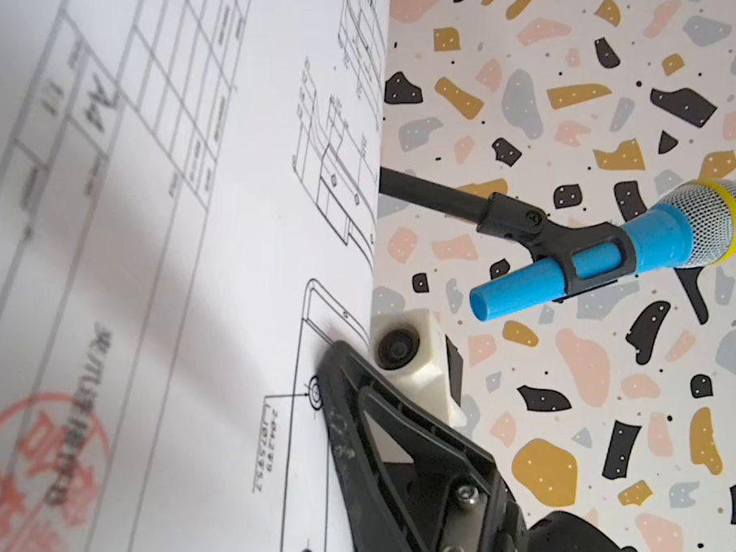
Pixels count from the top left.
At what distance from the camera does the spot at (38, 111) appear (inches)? 2.4 in
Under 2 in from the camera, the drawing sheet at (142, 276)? no
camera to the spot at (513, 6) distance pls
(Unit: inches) 23.7 in
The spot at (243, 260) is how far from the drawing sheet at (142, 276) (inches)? 1.3 in
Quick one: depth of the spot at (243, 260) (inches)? 4.3 in
